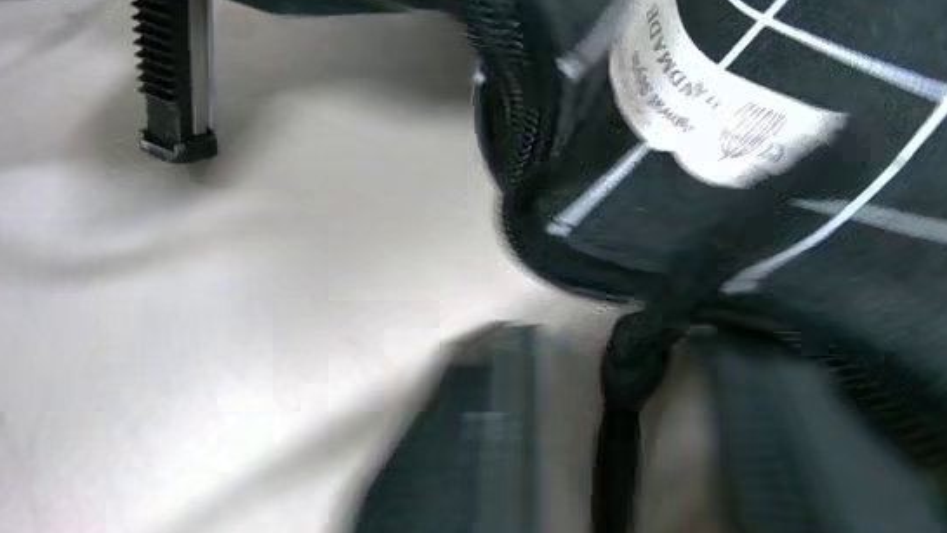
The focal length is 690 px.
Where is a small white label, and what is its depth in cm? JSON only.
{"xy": [701, 84], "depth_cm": 10.9}
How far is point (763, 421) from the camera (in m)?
0.069
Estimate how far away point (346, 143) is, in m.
0.148
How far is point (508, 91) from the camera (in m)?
0.094
